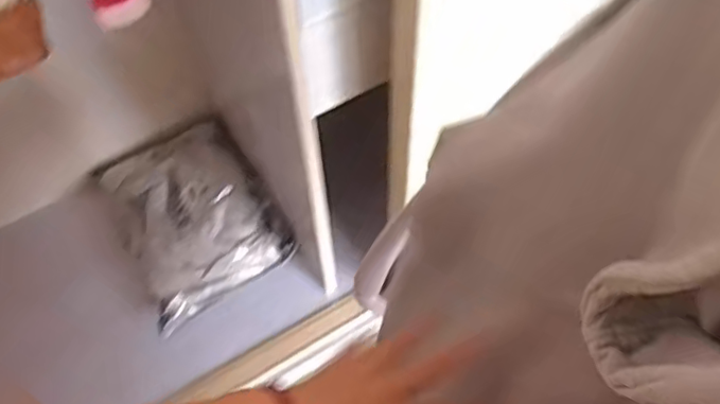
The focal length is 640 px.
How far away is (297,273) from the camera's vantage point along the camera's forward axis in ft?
4.148

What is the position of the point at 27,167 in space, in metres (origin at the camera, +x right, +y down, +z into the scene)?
(-0.665, -0.070, 1.279)

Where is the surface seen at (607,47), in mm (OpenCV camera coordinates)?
(132, -83, 343)

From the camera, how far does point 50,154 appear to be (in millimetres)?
1284

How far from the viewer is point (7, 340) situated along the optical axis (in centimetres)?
148.6

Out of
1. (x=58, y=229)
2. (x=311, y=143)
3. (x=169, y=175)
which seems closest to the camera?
(x=311, y=143)

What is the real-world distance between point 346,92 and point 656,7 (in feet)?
1.771

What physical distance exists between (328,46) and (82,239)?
40.29 inches

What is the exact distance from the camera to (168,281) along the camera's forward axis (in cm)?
121.0

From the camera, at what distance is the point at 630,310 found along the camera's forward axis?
1.108 ft

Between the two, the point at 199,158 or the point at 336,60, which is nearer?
the point at 336,60

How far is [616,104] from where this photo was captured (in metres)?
0.331

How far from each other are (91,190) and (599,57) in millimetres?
1335

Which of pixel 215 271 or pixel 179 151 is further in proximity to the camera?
pixel 179 151

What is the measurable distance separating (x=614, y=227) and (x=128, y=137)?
1.193 m

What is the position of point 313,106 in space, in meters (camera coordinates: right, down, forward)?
(-0.060, -0.122, 0.820)

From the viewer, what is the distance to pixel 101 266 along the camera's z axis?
1.582m

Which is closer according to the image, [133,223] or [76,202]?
[133,223]

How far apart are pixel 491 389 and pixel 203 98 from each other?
0.996 m

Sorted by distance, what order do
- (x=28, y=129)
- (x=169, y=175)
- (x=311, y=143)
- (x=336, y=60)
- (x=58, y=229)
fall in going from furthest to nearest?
(x=58, y=229), (x=169, y=175), (x=28, y=129), (x=311, y=143), (x=336, y=60)

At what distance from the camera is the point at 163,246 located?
125.0 cm

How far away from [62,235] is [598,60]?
4.628 feet

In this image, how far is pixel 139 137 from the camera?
4.466ft
